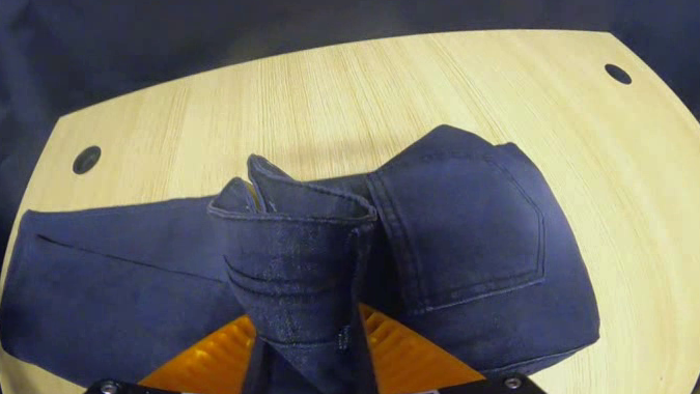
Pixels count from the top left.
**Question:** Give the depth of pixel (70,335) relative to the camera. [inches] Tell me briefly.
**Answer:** Its depth is about 7.8 inches.

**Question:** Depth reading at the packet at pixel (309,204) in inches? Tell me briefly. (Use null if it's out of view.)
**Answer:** null

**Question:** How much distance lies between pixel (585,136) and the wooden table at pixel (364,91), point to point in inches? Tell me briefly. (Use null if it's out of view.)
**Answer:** Just about 11.3 inches.

